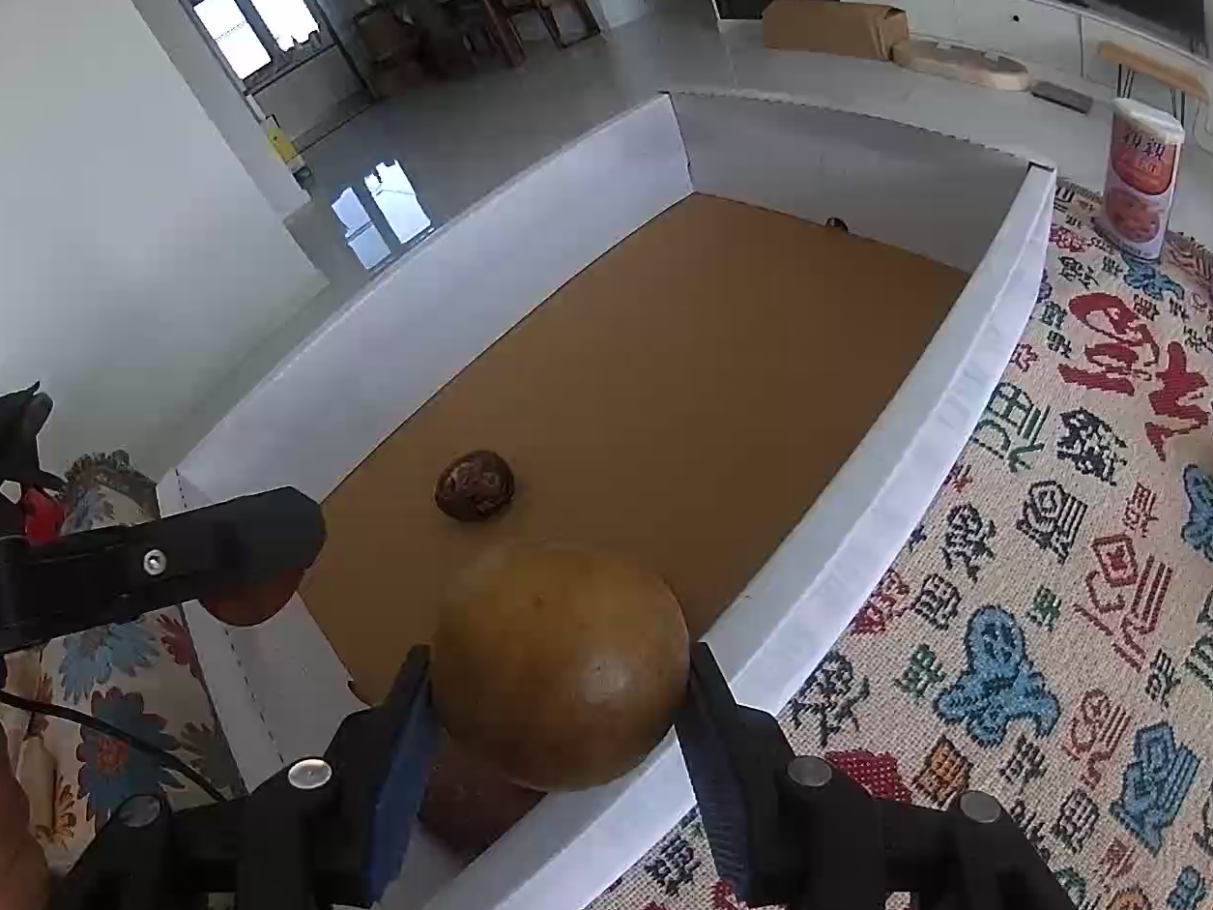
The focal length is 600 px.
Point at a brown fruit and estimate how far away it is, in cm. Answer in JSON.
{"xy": [562, 678], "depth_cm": 9.2}
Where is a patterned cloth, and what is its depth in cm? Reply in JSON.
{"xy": [1029, 712], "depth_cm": 16.7}
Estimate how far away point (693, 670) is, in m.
0.10
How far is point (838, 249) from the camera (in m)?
0.33
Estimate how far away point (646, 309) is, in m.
0.36
